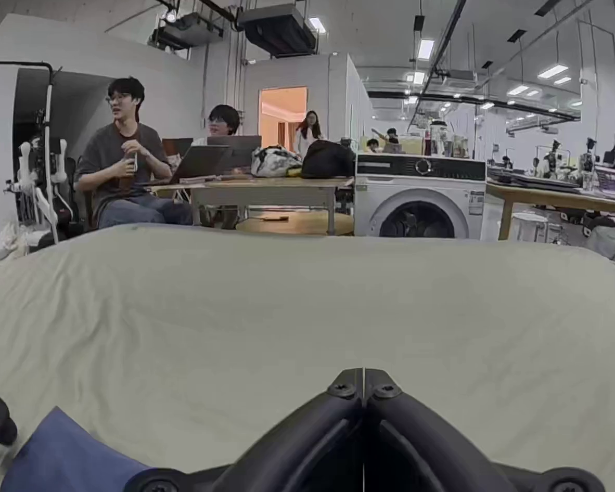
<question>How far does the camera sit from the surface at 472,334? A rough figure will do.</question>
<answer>15 in</answer>
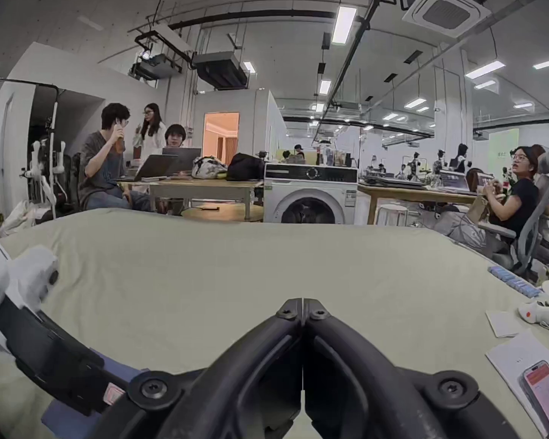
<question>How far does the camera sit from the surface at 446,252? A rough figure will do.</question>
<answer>25 in</answer>
